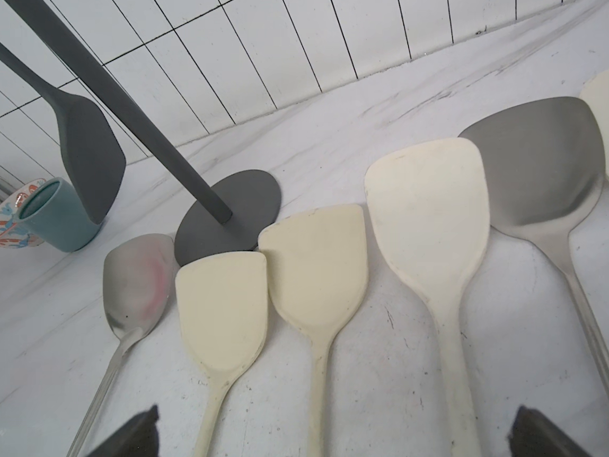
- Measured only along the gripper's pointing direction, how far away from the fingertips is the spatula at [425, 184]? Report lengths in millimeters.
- 201 millimeters.
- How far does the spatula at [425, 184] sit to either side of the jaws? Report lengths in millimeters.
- Right 69 millimeters.
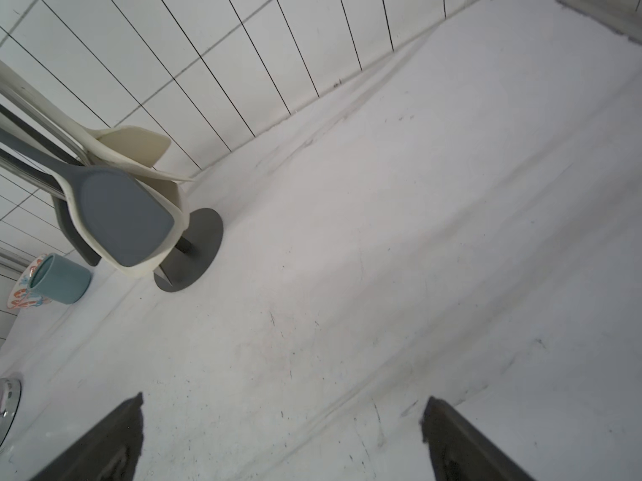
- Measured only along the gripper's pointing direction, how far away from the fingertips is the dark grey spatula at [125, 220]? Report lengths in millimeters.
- 213 millimeters.
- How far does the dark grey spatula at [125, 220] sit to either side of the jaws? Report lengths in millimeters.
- Left 166 millimeters.
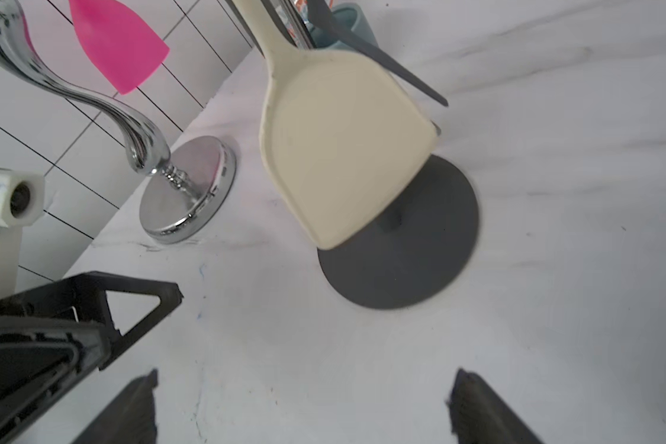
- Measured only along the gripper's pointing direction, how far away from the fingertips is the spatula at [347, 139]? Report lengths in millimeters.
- 147 millimeters.
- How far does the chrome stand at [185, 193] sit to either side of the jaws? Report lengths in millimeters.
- Left 150 millimeters.
